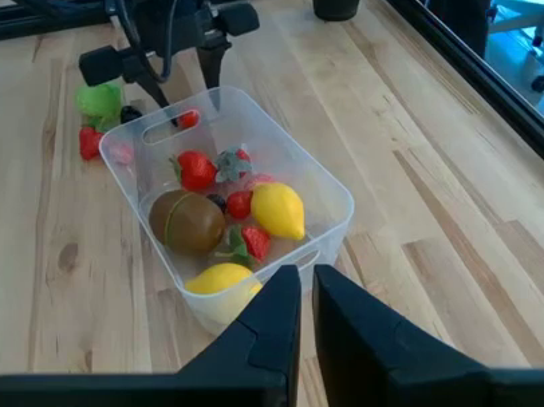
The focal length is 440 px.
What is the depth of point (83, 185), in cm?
45.0
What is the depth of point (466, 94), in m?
0.520
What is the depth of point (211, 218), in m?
0.356
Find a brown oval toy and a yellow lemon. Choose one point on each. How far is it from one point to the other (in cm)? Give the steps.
Brown oval toy: at (186, 218), depth ≈ 35.5 cm
Yellow lemon: at (276, 201), depth ≈ 33.1 cm
Offset across the image ≈ 7.4 cm
Depth offset = 35.5 - 33.1 = 2.4 cm
Straight-line distance = √(offset across the image² + depth offset²) = √(7.4² + 2.4²) = 7.8 cm
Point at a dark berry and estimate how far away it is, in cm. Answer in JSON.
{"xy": [213, 198], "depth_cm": 38.8}
